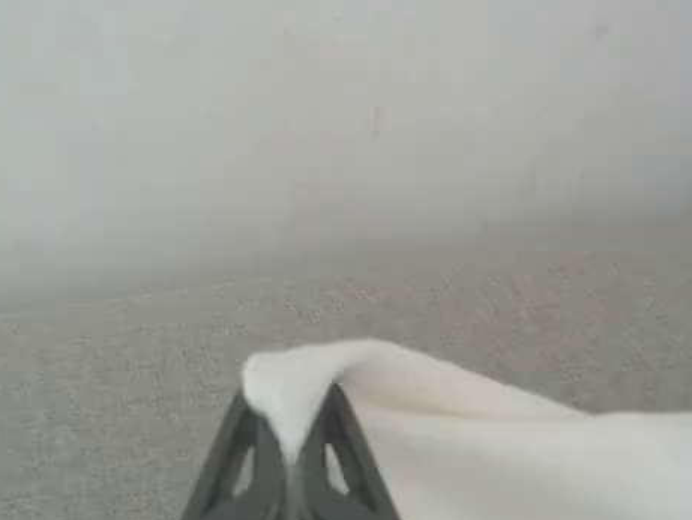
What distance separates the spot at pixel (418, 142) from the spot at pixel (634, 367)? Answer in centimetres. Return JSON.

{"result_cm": 18.1}

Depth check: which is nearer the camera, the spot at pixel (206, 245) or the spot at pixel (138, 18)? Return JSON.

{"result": "spot at pixel (138, 18)"}

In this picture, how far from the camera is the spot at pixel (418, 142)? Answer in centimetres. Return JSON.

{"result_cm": 42.2}

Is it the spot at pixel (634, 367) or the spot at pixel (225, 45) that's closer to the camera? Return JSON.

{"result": "spot at pixel (634, 367)"}

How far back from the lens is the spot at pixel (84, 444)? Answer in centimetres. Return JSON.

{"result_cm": 25.3}

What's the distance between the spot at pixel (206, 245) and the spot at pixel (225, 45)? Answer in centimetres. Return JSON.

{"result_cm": 13.3}

